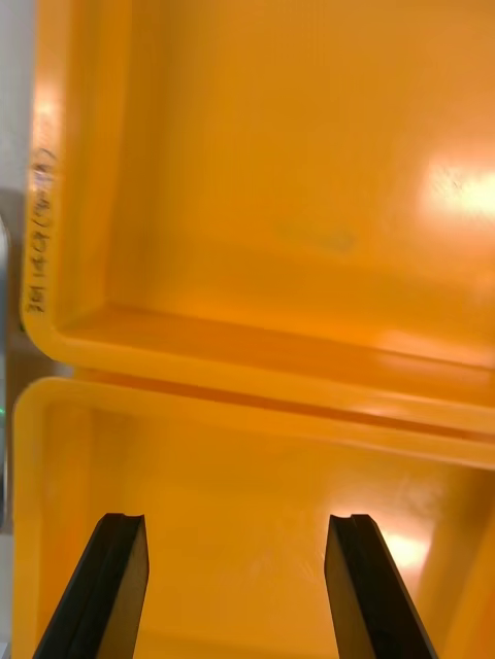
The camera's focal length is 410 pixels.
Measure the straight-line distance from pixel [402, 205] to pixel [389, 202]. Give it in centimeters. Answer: That's roughly 0.9 cm.
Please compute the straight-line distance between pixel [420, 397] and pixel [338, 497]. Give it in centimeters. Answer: Approximately 12.8 cm.
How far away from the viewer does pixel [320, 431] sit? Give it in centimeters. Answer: It's roughly 21.8 cm from the lens.
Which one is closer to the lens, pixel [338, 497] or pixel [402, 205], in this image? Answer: Pixel [402, 205] is nearer the lens.
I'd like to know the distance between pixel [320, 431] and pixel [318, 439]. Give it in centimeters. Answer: The distance is about 0.4 cm.
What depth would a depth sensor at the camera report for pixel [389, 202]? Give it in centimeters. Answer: Pixel [389, 202] sits about 24.8 cm away.
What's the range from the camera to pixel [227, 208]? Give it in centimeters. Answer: About 25.1 cm from the camera.
